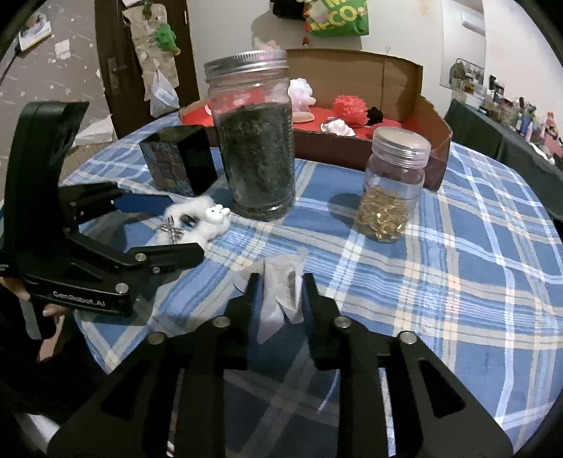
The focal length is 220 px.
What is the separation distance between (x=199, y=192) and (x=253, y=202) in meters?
0.076

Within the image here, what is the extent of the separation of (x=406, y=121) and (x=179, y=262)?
460 millimetres

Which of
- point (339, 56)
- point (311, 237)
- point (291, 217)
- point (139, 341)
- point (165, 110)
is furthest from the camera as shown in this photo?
point (165, 110)

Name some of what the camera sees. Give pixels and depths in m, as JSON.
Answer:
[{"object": "crumpled white cloth", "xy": [282, 296], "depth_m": 0.119}]

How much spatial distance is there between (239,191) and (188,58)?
1802 mm

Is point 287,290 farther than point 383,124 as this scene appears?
No

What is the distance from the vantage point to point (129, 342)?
3.97 inches

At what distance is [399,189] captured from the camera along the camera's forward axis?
4.85 inches

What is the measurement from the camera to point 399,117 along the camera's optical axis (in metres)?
0.357

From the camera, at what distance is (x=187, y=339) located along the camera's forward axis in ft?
0.223

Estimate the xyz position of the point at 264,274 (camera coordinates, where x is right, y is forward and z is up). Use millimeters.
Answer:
(-10, 136, -32)

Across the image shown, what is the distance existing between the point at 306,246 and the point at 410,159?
91mm

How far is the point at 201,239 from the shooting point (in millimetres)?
155

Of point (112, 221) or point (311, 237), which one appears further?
point (112, 221)

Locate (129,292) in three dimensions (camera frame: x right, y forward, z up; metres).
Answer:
(-0.074, 0.084, -0.033)

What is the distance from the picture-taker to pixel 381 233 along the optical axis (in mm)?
150

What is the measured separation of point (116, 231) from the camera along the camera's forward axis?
0.582 feet

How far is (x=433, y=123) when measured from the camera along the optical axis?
203 mm
